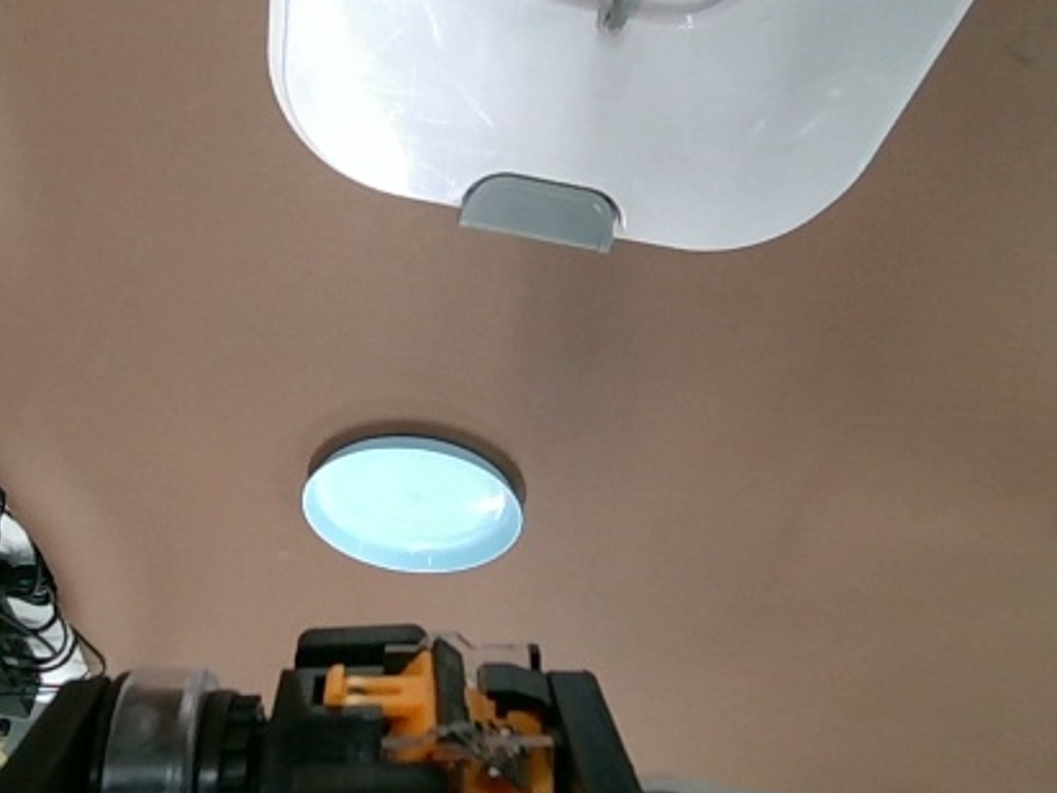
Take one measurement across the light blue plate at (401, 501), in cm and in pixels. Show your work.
True size ≈ 18.3 cm
Opposite edges: (304, 504), (519, 504)
Size in pixels = 519 - 304 = 215 px
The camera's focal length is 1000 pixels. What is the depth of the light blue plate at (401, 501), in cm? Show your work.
Distance = focal length · true size / size in pixels = 1000 · 18.3 / 215 = 85.1 cm
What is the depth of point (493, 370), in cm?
71.7
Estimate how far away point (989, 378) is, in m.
0.668
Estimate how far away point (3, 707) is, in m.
1.218
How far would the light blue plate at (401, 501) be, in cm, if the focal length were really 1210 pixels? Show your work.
Distance = focal length · true size / size in pixels = 1210 · 18.3 / 215 = 103.0 cm
